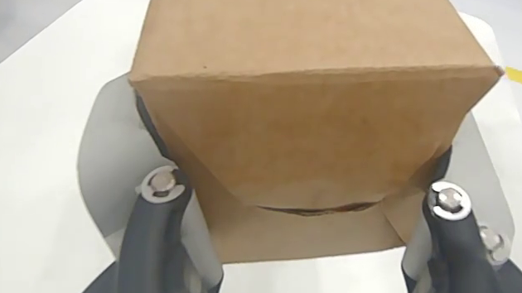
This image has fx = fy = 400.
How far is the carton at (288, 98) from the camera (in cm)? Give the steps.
Actual size ≈ 7.5 cm
Opposite edges: (134, 91), (474, 107)
Apparent size = √((474 - 134)² + (107 - 91)²) = 340 px
Distance from the camera = focal length · actual size / apparent size = 400 · 7.5 / 340 = 8.8 cm
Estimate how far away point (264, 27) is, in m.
0.090
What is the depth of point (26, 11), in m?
1.407
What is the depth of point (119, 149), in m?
0.095
